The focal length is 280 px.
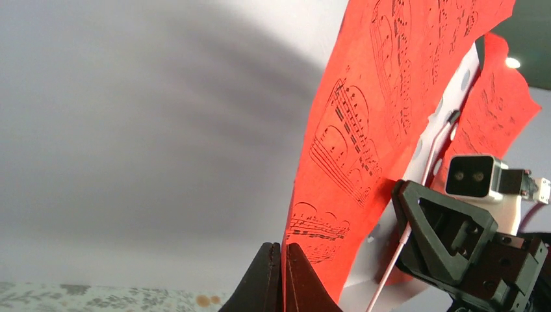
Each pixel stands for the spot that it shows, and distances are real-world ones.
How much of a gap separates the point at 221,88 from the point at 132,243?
0.422 m

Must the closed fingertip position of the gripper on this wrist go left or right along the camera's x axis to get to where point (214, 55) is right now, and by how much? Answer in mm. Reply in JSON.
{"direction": "left", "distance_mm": 127}

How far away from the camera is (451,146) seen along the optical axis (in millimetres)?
320

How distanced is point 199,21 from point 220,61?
0.083 metres

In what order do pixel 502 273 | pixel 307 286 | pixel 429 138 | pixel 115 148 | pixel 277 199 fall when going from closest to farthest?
1. pixel 307 286
2. pixel 502 273
3. pixel 429 138
4. pixel 115 148
5. pixel 277 199

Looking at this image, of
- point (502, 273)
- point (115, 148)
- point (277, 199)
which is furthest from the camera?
point (277, 199)

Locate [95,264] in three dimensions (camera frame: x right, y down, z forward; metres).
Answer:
(-0.420, 0.253, 0.647)

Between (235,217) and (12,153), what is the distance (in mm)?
470

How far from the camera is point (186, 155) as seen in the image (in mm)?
623

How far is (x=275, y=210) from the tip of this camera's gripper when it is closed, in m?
0.701

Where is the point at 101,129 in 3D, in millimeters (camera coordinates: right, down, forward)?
(-337, -51, 538)

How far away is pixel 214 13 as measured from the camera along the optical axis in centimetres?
53.7

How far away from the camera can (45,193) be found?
1.785 feet

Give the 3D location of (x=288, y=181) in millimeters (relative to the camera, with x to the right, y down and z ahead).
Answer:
(31, 71, 762)

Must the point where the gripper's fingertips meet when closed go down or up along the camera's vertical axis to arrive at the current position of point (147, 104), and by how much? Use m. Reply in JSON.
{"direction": "up", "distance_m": 0.135}

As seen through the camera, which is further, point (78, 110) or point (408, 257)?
point (78, 110)

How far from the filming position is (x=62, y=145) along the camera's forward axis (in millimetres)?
521

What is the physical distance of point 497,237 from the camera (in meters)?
0.223

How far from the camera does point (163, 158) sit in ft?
1.994

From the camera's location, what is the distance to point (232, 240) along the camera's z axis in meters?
0.774

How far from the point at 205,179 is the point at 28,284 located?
0.432 metres

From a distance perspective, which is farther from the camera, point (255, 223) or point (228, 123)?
point (255, 223)

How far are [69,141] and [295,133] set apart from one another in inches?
18.86

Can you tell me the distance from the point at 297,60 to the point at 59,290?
2.423 feet

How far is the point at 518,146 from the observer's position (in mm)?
742

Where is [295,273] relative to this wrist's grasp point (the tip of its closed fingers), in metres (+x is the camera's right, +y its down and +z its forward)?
(0.003, -0.005, -0.025)

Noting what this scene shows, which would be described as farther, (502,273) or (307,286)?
(502,273)
